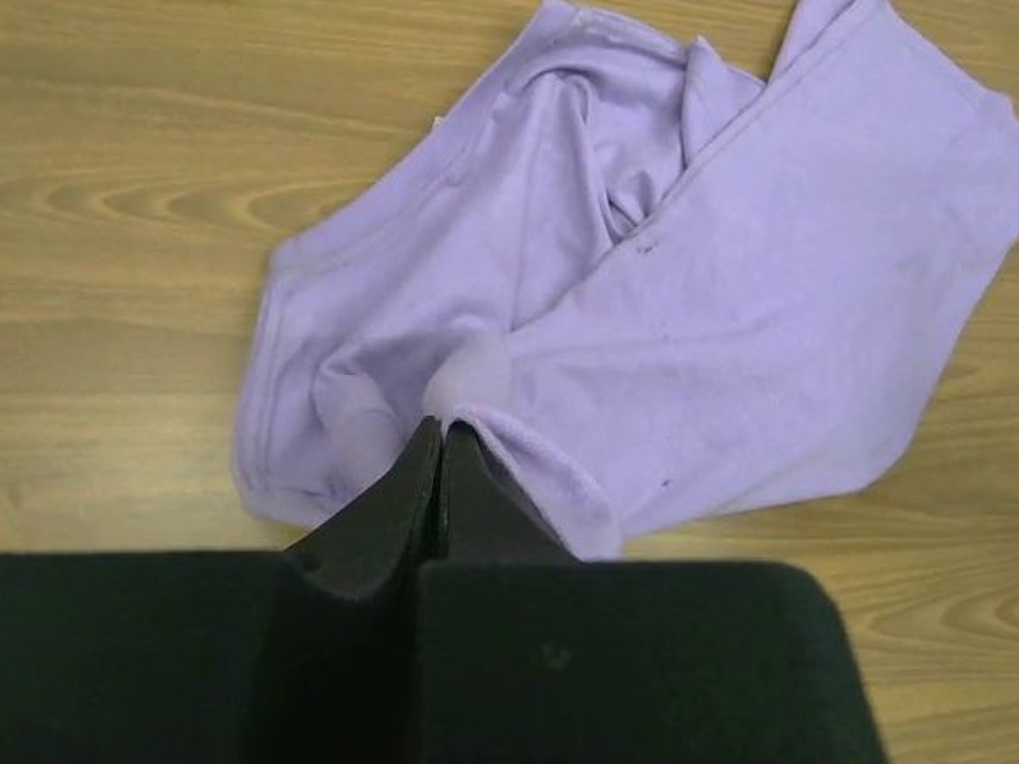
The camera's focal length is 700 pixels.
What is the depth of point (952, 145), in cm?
44.5
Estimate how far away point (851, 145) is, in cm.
41.8
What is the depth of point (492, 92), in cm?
36.4
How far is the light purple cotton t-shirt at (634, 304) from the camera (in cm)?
36.9
